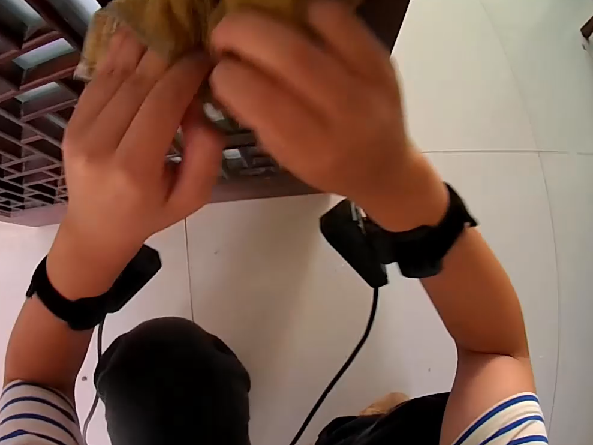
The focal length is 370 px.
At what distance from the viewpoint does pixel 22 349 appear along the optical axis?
228 mm

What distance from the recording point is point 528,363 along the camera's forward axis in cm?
26.3

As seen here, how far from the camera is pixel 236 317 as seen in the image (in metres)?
0.685

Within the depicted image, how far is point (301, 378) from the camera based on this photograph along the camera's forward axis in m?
0.675

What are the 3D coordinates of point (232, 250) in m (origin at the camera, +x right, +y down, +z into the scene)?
(-0.121, 0.052, 0.689)

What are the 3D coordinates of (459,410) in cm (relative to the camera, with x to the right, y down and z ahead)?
(14.3, 14.9, 25.8)

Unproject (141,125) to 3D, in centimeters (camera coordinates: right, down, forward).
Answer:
(-6.6, -4.4, 14.8)

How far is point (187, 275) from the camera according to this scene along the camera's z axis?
682mm

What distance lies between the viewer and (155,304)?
2.206ft

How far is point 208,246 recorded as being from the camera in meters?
0.687

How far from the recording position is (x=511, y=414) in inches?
8.53

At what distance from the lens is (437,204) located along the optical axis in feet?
0.722
